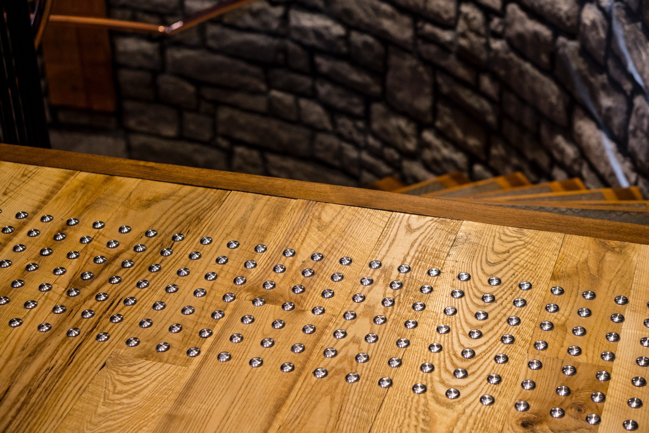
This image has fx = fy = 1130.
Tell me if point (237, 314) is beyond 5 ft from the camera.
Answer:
Yep
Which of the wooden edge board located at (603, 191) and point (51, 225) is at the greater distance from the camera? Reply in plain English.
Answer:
The wooden edge board located at (603, 191) is the farther one.
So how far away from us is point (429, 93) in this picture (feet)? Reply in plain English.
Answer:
That's 18.2 ft.
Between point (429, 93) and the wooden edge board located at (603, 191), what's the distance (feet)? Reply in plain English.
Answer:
It comes to 4.5 ft.
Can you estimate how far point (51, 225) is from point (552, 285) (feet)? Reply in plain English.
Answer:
approx 4.8 ft
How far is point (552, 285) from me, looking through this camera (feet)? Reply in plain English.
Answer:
I'd estimate 10.3 ft.
